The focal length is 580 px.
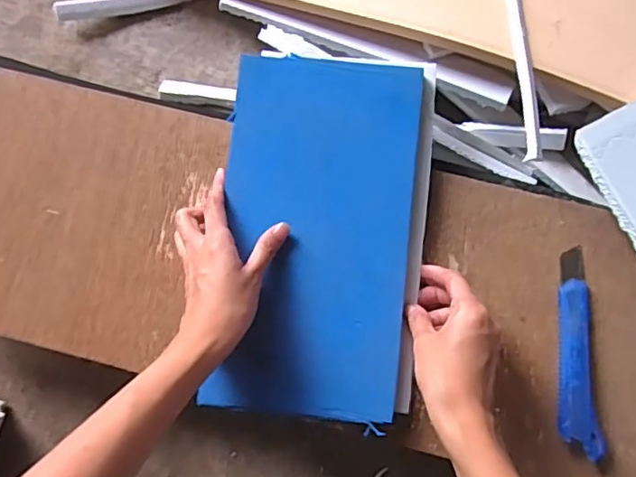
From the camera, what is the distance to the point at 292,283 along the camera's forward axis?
0.46 meters

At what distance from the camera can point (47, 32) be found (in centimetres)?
60.5

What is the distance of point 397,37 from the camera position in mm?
542

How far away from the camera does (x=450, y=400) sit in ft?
1.24

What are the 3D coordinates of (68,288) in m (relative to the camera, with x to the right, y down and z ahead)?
(-0.214, 0.043, 0.497)

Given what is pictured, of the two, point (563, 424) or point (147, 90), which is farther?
point (147, 90)

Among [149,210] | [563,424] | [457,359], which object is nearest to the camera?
[457,359]

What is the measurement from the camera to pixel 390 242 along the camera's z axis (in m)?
0.46

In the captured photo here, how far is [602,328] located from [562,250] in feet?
0.23

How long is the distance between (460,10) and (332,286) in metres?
0.28

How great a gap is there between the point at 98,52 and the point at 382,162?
334mm

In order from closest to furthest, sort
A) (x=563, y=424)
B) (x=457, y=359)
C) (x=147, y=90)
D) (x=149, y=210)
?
(x=457, y=359) → (x=563, y=424) → (x=149, y=210) → (x=147, y=90)

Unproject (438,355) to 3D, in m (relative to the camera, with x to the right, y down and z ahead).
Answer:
(0.082, 0.080, 0.398)

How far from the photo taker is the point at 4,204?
0.51 m

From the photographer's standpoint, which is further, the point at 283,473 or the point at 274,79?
the point at 283,473

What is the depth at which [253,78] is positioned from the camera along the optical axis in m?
0.47

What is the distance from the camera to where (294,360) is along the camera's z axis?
17.98 inches

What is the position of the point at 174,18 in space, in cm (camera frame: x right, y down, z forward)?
(-14.7, -22.5, 59.6)

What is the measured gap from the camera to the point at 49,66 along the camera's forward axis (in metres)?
0.60

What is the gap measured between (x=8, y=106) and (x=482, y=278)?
17.13 inches

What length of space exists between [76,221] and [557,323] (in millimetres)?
412

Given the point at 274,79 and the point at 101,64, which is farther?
the point at 101,64

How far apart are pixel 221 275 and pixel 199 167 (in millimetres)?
128
